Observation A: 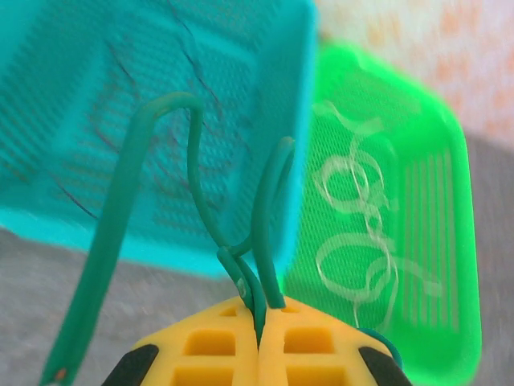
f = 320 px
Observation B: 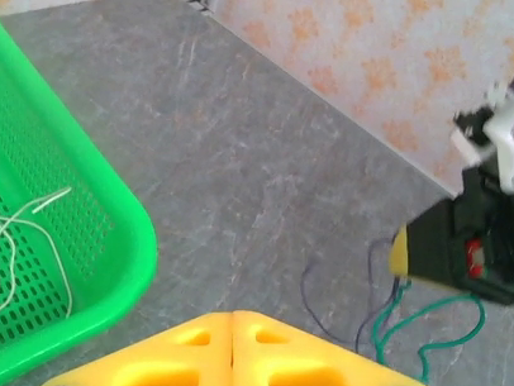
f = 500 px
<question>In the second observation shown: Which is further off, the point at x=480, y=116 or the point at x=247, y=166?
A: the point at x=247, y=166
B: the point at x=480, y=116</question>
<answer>A</answer>
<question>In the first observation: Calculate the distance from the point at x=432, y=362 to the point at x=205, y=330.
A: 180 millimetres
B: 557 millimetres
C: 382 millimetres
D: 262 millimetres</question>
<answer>C</answer>
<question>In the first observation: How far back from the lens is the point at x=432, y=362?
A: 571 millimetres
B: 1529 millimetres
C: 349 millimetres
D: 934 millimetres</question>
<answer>C</answer>
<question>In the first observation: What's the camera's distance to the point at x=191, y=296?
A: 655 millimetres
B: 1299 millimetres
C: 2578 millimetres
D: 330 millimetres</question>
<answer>D</answer>
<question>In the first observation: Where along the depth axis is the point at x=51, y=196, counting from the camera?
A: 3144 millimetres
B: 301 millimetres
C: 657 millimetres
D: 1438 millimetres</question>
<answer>B</answer>
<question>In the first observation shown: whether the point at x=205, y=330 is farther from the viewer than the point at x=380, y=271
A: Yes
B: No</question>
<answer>B</answer>
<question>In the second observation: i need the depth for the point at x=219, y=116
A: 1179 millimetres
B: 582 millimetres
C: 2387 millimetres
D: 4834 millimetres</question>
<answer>B</answer>
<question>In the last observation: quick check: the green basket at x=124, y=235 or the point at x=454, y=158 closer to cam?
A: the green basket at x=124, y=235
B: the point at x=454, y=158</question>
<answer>A</answer>
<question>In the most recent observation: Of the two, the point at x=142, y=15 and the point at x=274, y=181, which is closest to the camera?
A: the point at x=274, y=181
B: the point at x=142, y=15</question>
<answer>A</answer>
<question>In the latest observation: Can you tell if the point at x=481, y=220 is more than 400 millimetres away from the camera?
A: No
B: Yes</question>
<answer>A</answer>
